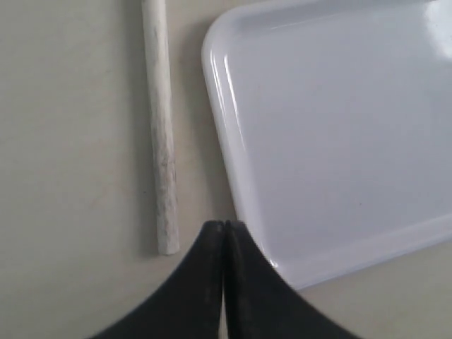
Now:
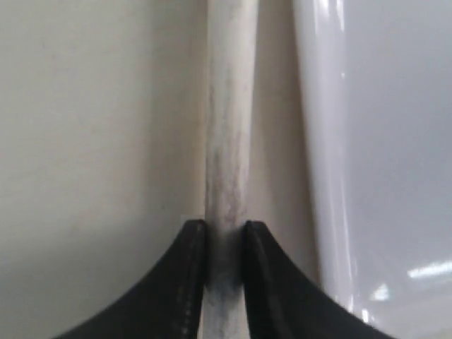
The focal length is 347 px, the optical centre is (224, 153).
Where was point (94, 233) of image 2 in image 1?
[105, 207]
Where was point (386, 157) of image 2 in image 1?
[272, 159]
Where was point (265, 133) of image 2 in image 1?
[201, 146]
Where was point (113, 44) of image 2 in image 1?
[118, 102]
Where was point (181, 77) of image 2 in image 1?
[153, 117]
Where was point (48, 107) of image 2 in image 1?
[84, 135]
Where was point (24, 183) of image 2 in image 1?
[68, 177]
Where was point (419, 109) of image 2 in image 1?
[286, 132]
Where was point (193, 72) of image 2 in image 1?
[160, 115]
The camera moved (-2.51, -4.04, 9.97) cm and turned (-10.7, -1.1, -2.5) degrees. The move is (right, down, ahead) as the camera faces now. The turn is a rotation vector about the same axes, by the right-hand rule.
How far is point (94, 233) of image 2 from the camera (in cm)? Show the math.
In image 1: (105, 207)
Lens distortion: small
Corrected for the turn = (105, 207) rotated by (10.7, 1.1, 2.5) degrees = (113, 137)
Shift in y = 137 − 233 = -96 px
Pixels from centre = 137 − 153 = -16 px
Depth = (focal length × move down − pixels from centre × move ahead) / shift = (347 × (-4.04) − (-16) × 9.97) / (-96) = (-1401.88 − (-159.52)) / (-96) = -1242.36 / (-96) = 12.9 cm
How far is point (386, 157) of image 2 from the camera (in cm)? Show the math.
In image 1: (272, 159)
Lens distortion: small
Corrected for the turn = (272, 159) rotated by (10.7, 1.1, 2.5) degrees = (281, 96)
Shift in x = 281 − 386 = -105 px
Pixels from centre = 281 − 224 = 57 px
Depth = (focal length × move right − pixels from centre × move ahead) / shift = (347 × (-2.51) − 57 × 9.97) / (-105) = (-870.97 − 568.29) / (-105) = -1439.26 / (-105) = 13.7 cm
